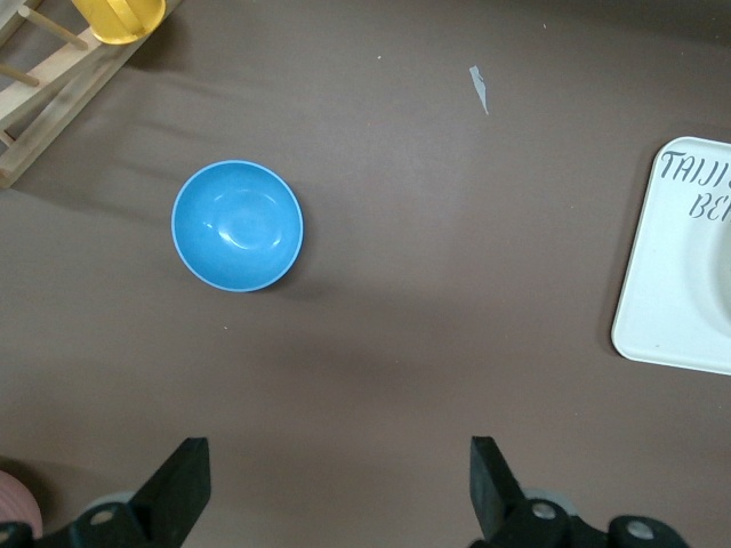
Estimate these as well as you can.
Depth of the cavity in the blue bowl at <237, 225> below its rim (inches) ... 1.5
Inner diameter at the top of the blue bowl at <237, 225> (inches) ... 5.0
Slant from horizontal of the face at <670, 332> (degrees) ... 0
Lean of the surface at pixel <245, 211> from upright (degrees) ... 79
